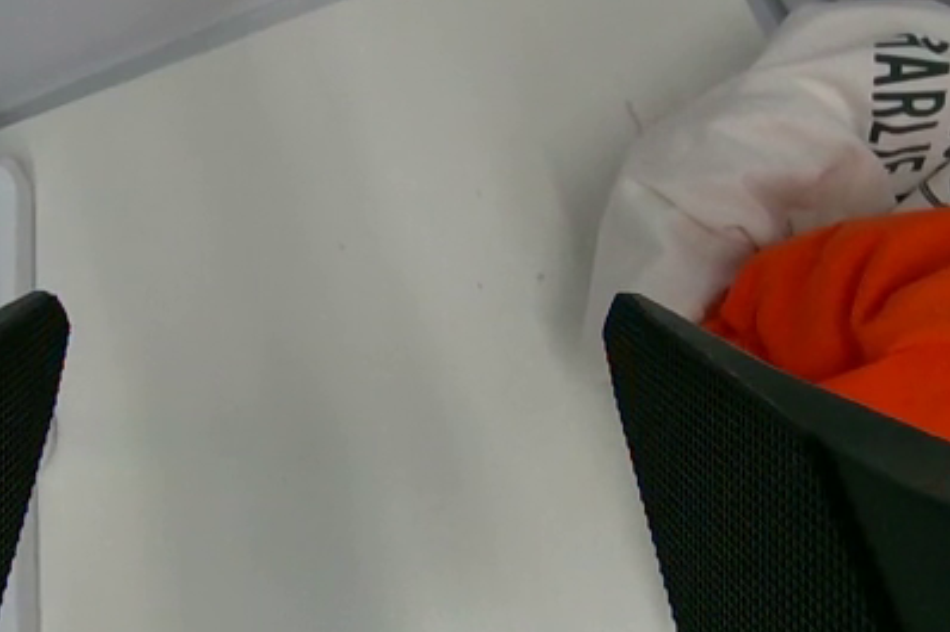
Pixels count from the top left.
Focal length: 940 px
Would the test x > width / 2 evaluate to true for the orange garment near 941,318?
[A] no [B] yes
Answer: [B]
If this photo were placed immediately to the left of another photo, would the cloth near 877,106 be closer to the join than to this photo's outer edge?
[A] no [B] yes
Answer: [B]
